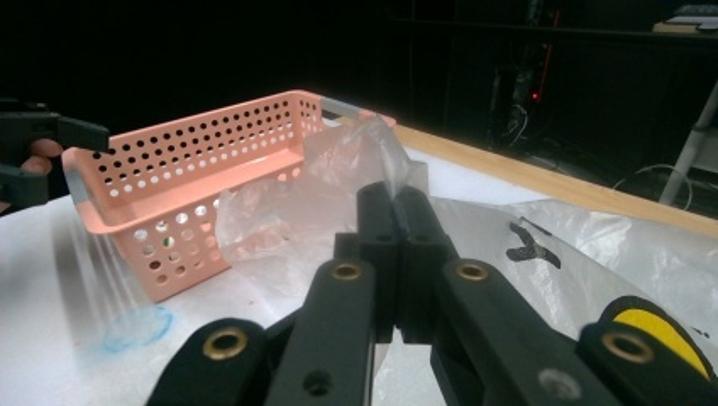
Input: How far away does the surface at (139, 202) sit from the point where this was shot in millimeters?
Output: 437 mm.
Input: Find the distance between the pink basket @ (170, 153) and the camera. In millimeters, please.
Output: 449 mm.
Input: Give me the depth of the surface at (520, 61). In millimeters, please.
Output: 1802 mm.
